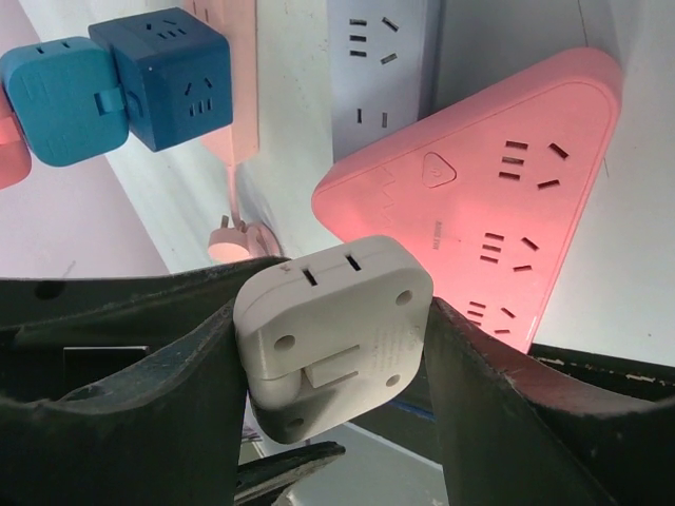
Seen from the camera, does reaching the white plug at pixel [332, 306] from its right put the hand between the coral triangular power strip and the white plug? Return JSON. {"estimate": "yes"}
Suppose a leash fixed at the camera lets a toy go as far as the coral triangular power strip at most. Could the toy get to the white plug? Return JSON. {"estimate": "yes"}
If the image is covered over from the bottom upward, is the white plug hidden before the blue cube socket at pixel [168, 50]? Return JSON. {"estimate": "yes"}
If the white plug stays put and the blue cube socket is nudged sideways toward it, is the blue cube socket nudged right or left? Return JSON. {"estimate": "right"}
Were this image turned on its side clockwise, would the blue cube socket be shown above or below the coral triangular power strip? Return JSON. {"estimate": "above"}
